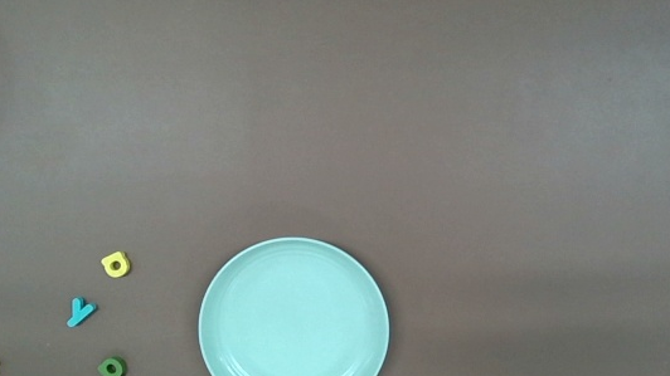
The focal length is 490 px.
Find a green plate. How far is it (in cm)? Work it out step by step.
Position in the image: (294, 328)
Opposite edges: (198, 330), (389, 330)
Size in pixels = 389 - 198 = 191 px
Real size ≈ 20.0 cm
Depth = focal length × real size / size in pixels = 490 × 20.0 / 191 = 51.3 cm
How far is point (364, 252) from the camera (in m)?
0.524
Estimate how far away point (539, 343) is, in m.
0.534
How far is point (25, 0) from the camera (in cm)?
49.6
